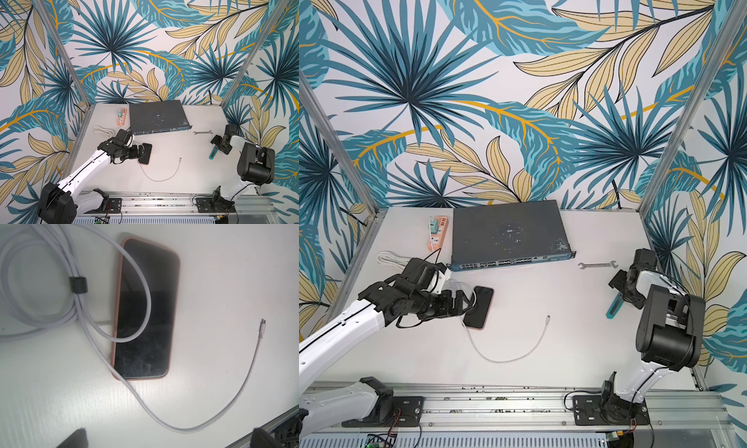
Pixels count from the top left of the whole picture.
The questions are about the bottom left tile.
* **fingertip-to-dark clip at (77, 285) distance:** 14.4 cm.
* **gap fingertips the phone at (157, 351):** 12.2 cm.
